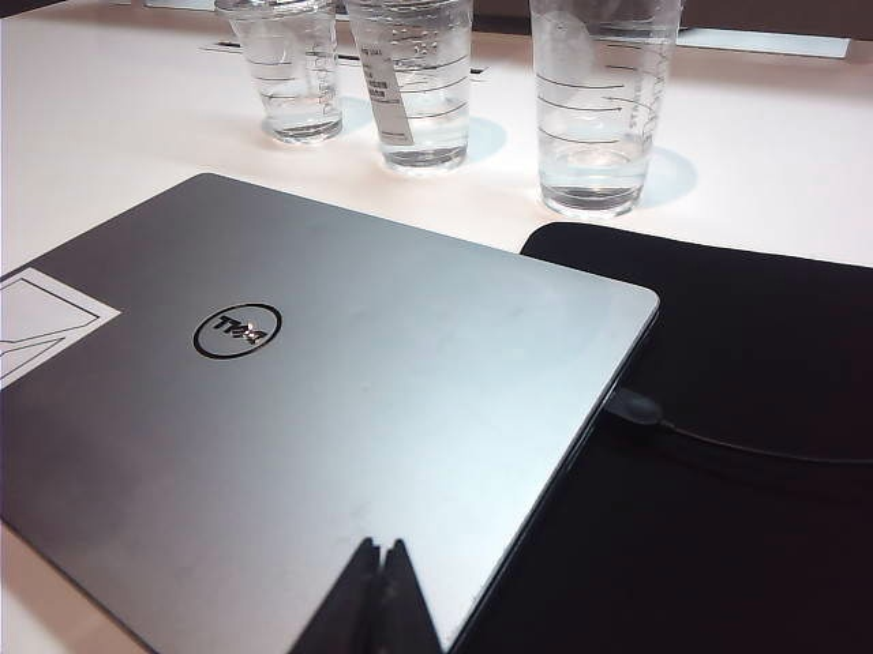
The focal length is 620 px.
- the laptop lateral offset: left: 72 mm
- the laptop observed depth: 260 mm
